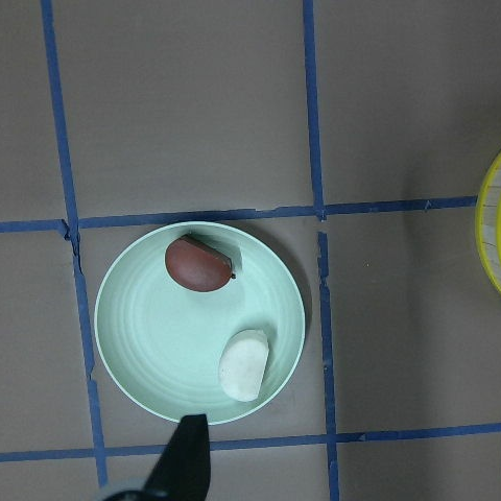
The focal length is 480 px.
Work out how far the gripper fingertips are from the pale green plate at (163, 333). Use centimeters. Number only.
36.9
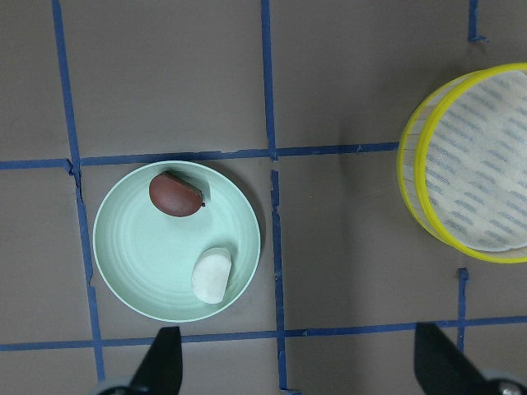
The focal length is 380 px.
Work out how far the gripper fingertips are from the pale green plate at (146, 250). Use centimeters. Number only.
36.3
